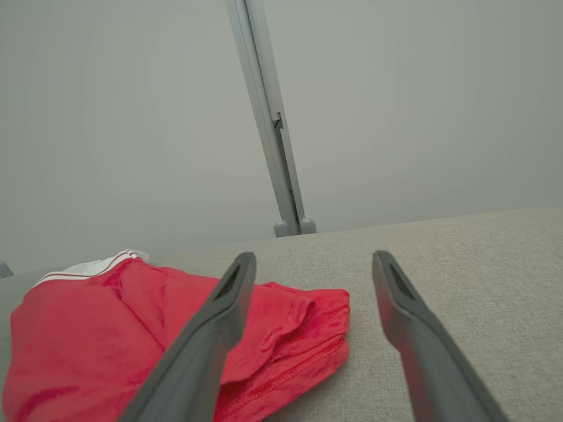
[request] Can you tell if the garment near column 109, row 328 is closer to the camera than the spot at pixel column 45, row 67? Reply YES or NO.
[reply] YES
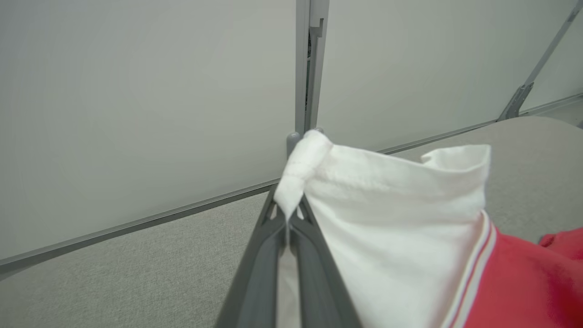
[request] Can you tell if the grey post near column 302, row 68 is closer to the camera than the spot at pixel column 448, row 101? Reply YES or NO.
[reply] YES
